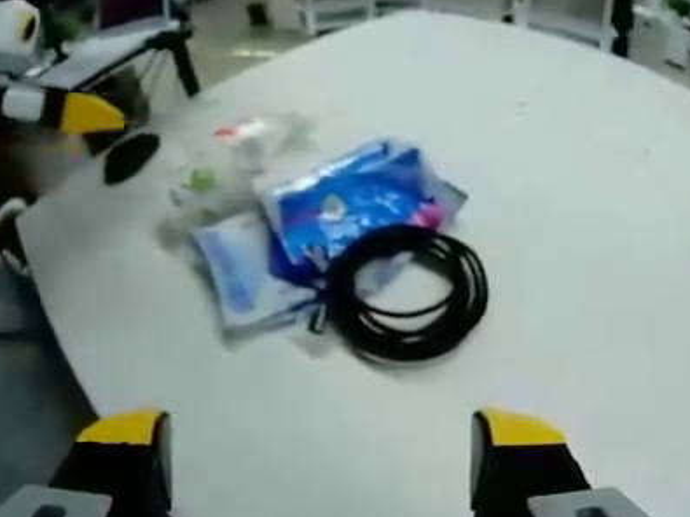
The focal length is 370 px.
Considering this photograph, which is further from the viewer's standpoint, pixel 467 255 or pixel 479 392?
pixel 467 255

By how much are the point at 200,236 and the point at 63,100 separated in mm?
153

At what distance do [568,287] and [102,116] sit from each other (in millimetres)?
361

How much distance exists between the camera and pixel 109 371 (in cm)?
22.7

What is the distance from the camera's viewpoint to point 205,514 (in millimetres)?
162

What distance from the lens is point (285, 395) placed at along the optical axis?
0.214m

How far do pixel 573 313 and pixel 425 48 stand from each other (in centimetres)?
62.4

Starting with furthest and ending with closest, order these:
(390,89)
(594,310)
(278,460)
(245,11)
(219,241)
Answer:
(245,11), (390,89), (219,241), (594,310), (278,460)

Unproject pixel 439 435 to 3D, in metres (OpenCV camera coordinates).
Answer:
(0.056, 0.101, 0.189)

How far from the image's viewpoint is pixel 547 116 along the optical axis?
42.6 cm

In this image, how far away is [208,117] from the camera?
500 mm

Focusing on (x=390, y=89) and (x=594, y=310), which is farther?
(x=390, y=89)

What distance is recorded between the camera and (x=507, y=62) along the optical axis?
0.581 meters

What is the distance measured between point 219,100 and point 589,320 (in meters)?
0.587

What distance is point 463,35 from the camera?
2.357 feet

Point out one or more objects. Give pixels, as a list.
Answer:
- cable coil (411, 292)

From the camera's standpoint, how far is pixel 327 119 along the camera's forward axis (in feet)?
1.477

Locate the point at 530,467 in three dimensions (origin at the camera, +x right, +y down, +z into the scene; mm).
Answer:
(46, 50, 71)
